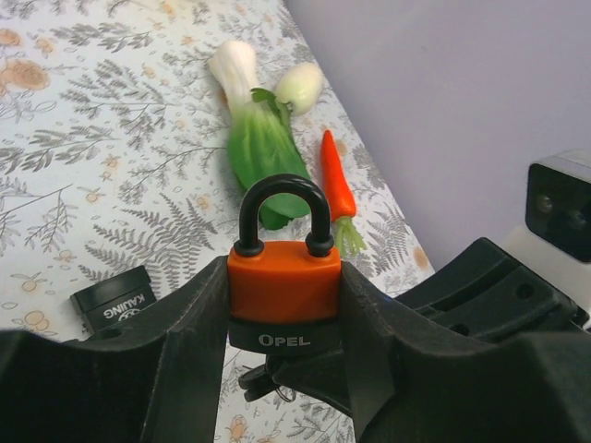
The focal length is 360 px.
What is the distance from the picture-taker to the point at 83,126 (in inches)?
13.18

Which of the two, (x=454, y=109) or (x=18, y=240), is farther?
(x=454, y=109)

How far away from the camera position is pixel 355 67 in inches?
25.36

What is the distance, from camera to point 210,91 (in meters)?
0.454

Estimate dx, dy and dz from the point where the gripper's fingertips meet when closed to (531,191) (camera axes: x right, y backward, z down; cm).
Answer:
(12.4, -3.2, -3.5)

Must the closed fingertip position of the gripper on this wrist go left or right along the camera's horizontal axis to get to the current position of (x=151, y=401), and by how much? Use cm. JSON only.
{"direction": "left", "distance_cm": 2.2}

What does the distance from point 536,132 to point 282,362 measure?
0.551 metres

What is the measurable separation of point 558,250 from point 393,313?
135 millimetres

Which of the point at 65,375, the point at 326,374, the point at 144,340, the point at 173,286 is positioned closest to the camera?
the point at 65,375

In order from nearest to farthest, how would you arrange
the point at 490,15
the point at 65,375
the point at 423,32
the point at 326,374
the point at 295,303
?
the point at 65,375
the point at 295,303
the point at 326,374
the point at 490,15
the point at 423,32

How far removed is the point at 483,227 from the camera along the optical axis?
0.608 metres

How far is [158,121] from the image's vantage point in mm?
389

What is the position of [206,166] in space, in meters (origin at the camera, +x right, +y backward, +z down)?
(-0.093, -0.410, -0.066)

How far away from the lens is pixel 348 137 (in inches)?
24.62

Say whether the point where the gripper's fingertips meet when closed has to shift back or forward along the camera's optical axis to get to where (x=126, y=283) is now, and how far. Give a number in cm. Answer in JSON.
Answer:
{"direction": "forward", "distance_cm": 13.4}

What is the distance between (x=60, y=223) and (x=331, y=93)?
496mm

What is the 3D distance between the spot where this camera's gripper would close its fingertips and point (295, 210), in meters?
0.245

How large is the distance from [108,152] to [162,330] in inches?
12.39

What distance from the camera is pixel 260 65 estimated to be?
53.9cm

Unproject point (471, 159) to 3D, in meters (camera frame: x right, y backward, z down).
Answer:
(0.297, -0.584, -0.107)

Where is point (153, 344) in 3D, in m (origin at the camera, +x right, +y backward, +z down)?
(-0.024, -0.064, 0.021)

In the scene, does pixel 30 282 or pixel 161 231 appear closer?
pixel 30 282

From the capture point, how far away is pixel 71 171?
1.031 feet

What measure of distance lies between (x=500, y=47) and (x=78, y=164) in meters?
0.566

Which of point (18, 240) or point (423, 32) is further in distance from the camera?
point (423, 32)

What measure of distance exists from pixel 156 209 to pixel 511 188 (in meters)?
0.526

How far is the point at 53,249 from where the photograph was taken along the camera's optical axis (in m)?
0.284
